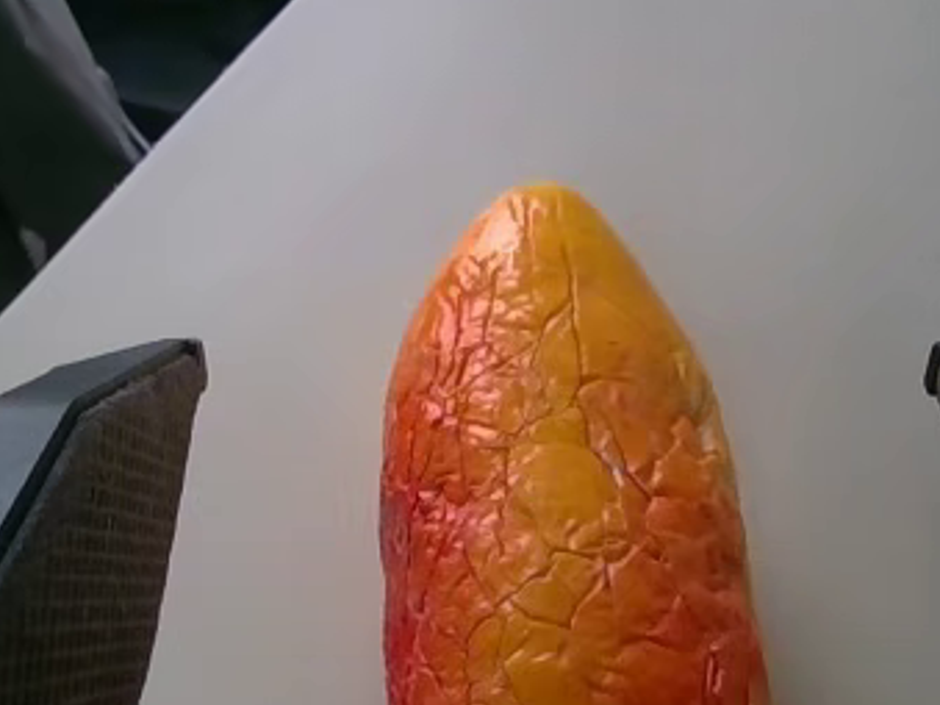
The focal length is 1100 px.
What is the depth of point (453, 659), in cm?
11.8
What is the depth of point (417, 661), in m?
0.123
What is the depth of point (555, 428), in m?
0.132
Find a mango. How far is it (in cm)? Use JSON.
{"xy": [572, 603], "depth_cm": 11.6}
